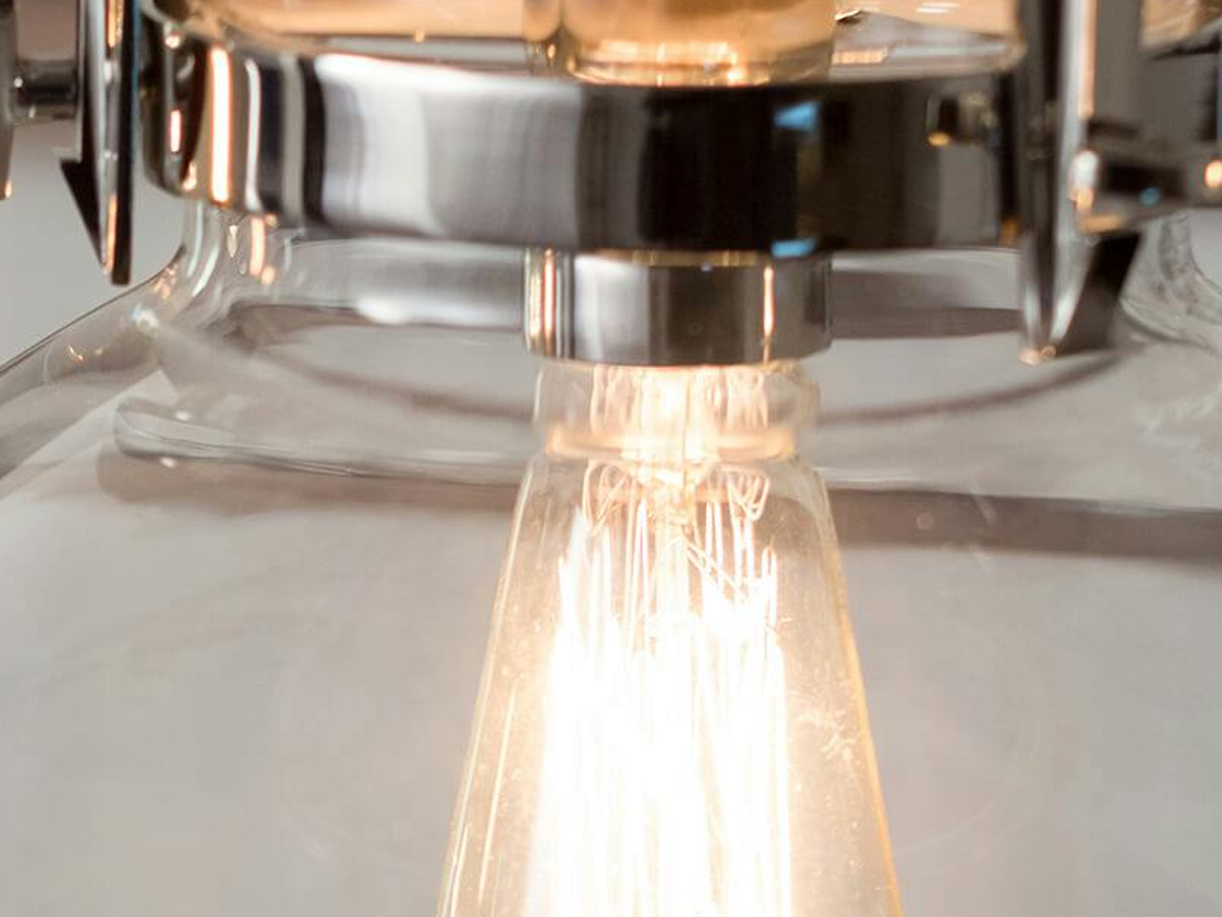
What distance is there between the edison bulb at (672, 796) and the polished metal ring at (611, 149) in centimeters?

Approximately 10.2 centimetres

The edison bulb at (672, 796) — depth in centimeters?

Approximately 65.9 centimetres

Could you tell me how far apart pixel (235, 77) and pixel (194, 752) really are in centimeters?

Approximately 9.4 centimetres

